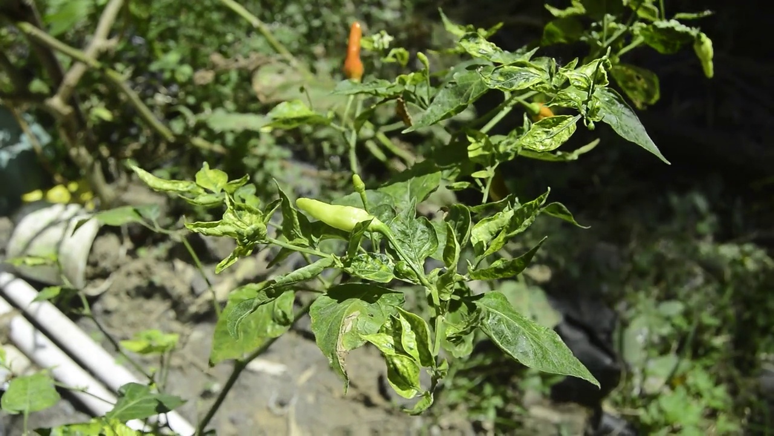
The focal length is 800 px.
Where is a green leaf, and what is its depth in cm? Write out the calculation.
Location: (528, 338)
Endpoints: (475, 301), (597, 385)
Apparent span = √((597 − 475)² + (385 − 301)²) = 148 px
True span ≈ 5.7 cm
Distance = focal length × true span / apparent span = 800 × 5.7 / 148 = 30.8 cm
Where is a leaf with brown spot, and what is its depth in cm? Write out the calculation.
Location: (350, 319)
Endpoints: (320, 350), (381, 286)
Apparent span = √((381 − 320)² + (350 − 286)²) = 88 px
True span ≈ 3.5 cm
Distance = focal length × true span / apparent span = 800 × 3.5 / 88 = 31.8 cm
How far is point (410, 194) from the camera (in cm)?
38.1
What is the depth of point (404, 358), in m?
0.28
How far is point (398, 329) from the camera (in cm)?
29.7
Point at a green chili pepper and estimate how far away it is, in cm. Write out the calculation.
Location: (340, 215)
Endpoints: (295, 203), (389, 229)
Apparent span = √((389 − 295)² + (229 − 203)²) = 98 px
True span ≈ 4.0 cm
Distance = focal length × true span / apparent span = 800 × 4.0 / 98 = 32.7 cm
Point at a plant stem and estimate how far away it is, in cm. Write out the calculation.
Location: (238, 372)
Endpoints: (195, 433), (312, 298)
Apparent span = √((312 − 195)² + (433 − 298)²) = 179 px
True span ≈ 9.6 cm
Distance = focal length × true span / apparent span = 800 × 9.6 / 179 = 42.9 cm
